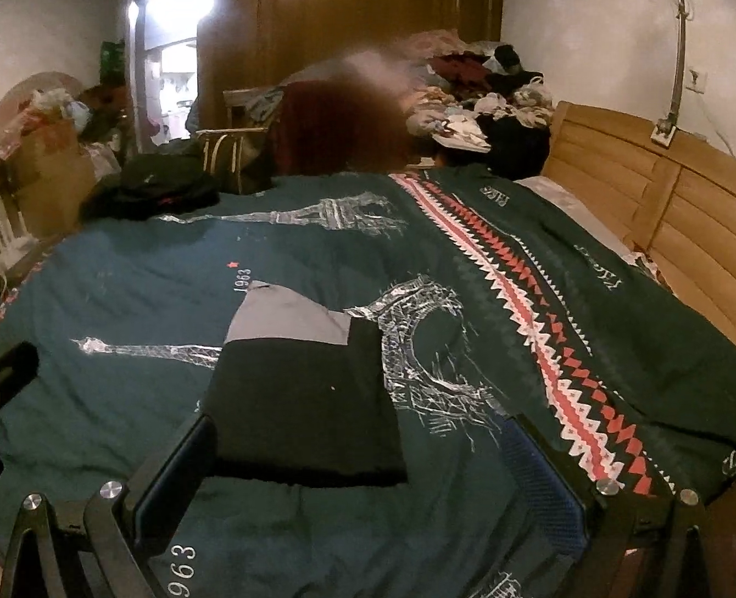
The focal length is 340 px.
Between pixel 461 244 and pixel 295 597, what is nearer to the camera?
pixel 295 597

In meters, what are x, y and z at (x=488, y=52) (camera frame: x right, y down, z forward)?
(0.668, -1.379, 1.424)

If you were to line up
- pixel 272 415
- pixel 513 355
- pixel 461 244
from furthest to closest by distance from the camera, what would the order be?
pixel 461 244
pixel 513 355
pixel 272 415

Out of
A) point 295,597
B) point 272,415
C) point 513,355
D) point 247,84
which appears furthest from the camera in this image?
point 247,84

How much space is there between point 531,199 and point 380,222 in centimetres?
51.2

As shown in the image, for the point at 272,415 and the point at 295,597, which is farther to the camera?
the point at 272,415

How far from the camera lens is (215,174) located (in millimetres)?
1070

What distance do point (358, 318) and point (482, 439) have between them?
290 mm

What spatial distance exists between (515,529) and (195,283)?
2.320 ft

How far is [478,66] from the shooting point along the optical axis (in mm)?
1408

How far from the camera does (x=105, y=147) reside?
1509 millimetres

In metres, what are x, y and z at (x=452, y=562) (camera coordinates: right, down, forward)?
(0.091, 0.272, 0.266)

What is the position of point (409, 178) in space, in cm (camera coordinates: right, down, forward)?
(16.8, -49.2, 131.1)

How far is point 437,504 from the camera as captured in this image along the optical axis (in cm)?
32.6

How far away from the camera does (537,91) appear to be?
1.231m

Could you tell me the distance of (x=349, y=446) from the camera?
373 mm

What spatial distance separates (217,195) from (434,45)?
4.472 feet

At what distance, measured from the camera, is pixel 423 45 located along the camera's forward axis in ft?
4.675

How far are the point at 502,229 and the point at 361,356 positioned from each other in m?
0.598

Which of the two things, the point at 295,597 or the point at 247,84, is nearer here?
the point at 295,597

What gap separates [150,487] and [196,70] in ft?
7.572

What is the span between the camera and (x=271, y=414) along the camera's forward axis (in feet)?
1.307

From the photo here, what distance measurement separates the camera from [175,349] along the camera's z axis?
0.501 metres
